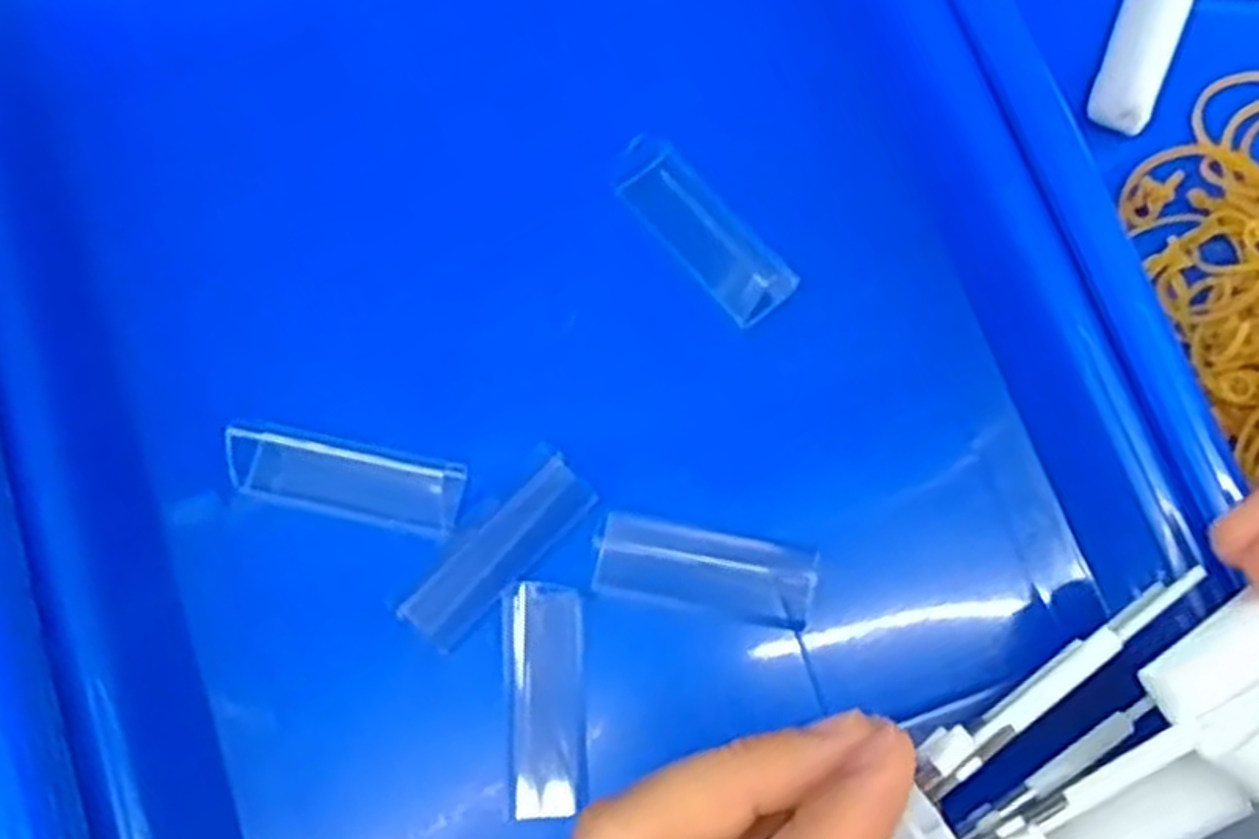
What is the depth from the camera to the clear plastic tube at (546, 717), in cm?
26.8
